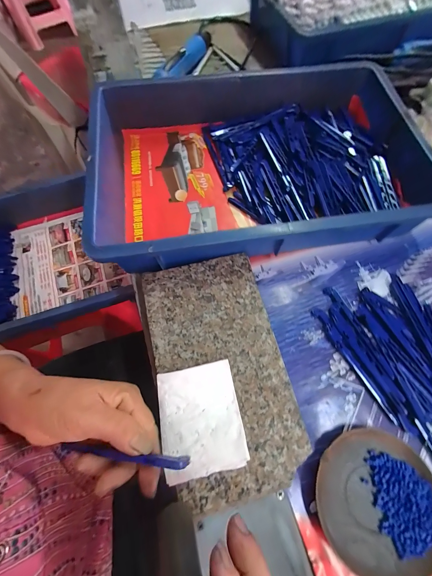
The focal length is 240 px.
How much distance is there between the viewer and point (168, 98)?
1.208ft

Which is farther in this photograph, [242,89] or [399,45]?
[399,45]

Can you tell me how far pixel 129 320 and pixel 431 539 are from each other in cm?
60.5

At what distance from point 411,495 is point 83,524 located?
1.100 ft

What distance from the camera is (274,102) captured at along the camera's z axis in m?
0.390

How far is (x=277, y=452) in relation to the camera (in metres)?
0.219

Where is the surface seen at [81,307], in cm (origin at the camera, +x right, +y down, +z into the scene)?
(-22.9, 3.4, 42.1)

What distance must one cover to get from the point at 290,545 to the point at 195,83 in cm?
56.1

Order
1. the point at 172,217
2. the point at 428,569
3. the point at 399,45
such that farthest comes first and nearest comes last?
the point at 399,45 → the point at 172,217 → the point at 428,569

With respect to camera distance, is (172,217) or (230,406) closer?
(230,406)

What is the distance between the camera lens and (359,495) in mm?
219

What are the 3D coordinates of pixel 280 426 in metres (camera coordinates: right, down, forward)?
(0.064, 0.136, 0.227)

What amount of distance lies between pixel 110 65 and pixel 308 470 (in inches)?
29.93

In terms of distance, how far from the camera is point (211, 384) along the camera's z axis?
24.0 centimetres

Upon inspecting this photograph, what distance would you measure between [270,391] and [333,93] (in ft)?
1.558

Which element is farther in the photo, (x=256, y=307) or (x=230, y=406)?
(x=256, y=307)

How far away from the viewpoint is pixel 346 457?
22.7 cm

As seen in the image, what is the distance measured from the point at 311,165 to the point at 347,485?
0.387m

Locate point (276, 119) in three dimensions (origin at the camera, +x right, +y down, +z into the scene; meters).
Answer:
(0.102, -0.278, 0.390)

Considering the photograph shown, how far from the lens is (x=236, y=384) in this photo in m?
0.243

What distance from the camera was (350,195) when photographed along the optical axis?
0.322 meters

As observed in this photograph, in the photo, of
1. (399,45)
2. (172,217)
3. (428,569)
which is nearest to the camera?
(428,569)

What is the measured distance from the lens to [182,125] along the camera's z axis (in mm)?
406
